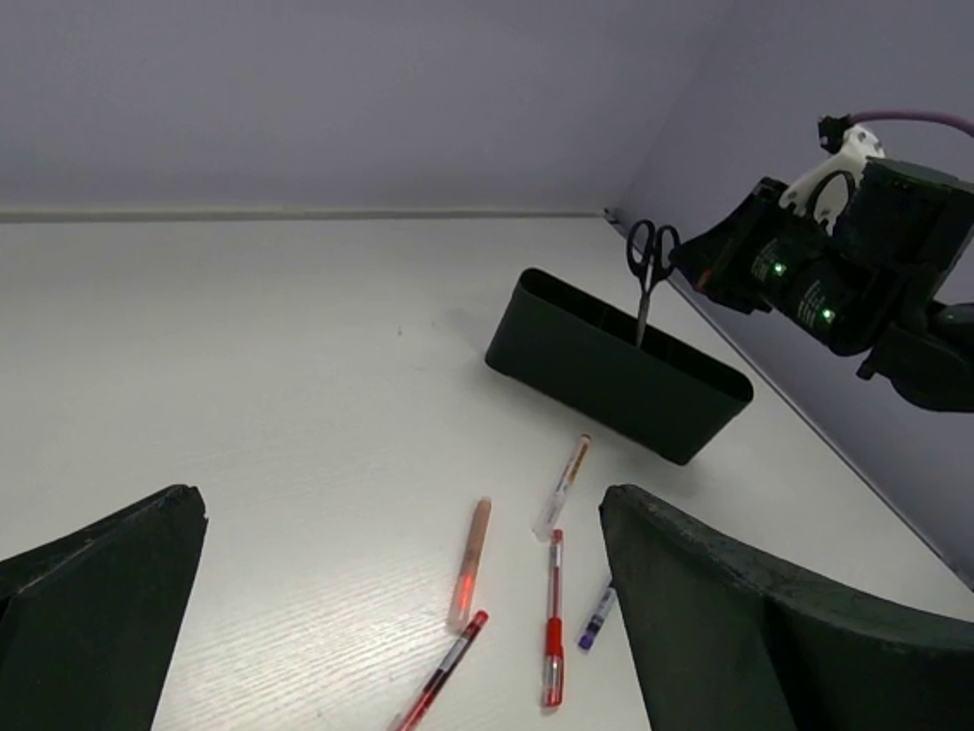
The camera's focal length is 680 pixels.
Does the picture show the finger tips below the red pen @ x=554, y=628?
No

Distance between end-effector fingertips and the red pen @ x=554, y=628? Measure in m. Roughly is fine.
About 0.38 meters

